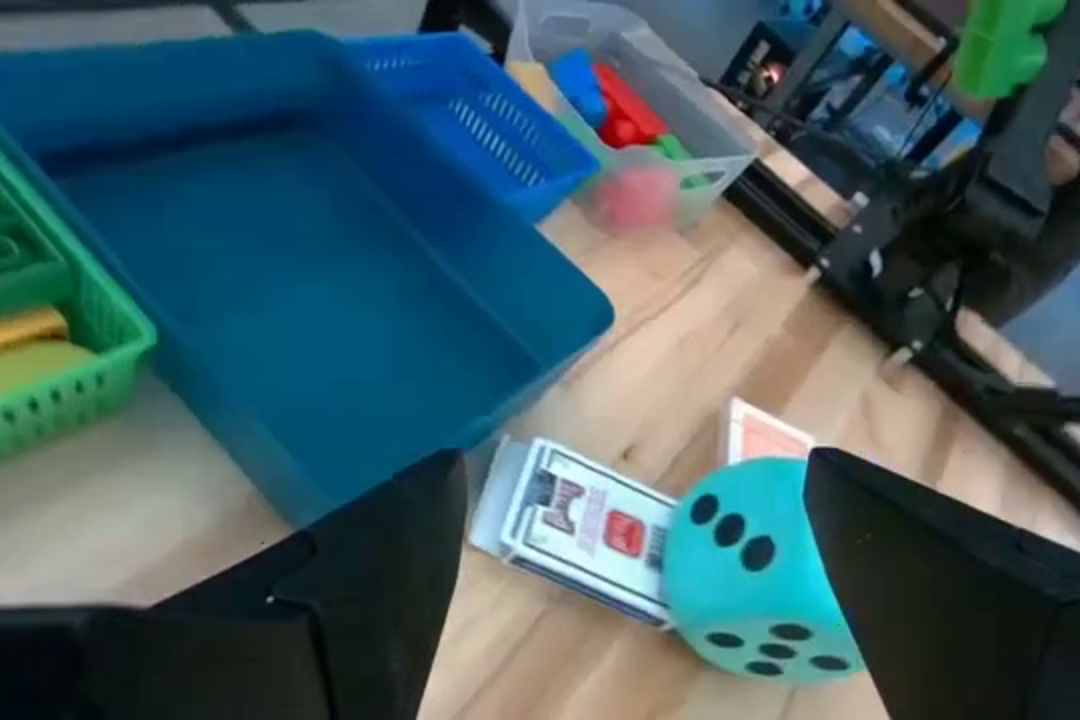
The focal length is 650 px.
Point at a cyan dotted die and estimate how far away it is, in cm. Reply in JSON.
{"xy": [755, 611], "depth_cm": 26.8}
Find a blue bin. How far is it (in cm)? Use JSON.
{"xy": [373, 313], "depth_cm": 36.1}
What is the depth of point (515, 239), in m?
0.370
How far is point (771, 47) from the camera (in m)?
2.255
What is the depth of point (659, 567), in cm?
32.3
